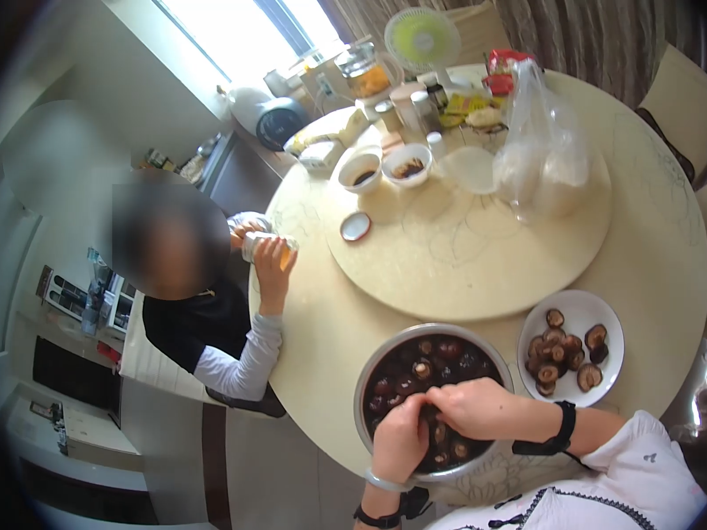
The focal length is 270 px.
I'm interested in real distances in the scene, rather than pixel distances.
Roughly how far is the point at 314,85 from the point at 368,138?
0.605m

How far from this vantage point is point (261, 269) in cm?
54.0

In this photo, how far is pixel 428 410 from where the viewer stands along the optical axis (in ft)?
1.148

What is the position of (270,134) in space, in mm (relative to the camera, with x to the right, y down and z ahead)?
(-378, -582, 1080)

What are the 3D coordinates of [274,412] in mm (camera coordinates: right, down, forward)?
(-272, 499, 792)

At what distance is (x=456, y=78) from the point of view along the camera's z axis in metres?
0.694

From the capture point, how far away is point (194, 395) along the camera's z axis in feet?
2.790

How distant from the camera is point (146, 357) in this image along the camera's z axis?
78.4 centimetres

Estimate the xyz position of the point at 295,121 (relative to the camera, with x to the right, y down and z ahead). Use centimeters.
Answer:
(-25.5, -61.2, 102.3)

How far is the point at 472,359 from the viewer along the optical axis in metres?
0.338

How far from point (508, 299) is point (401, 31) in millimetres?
717

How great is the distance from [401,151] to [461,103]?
242 mm

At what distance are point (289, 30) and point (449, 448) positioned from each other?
1.902m

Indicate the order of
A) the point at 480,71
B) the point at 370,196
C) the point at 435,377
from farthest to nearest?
the point at 480,71 → the point at 370,196 → the point at 435,377

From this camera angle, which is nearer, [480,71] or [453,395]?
[453,395]

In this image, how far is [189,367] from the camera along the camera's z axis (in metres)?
0.566

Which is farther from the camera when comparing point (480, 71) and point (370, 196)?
point (480, 71)

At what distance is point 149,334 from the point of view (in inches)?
21.06

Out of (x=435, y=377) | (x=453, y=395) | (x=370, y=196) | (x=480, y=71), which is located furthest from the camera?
(x=480, y=71)

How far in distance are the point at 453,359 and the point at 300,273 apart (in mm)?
425

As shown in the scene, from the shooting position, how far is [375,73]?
2.397 feet

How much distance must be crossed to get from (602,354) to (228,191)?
1353 mm
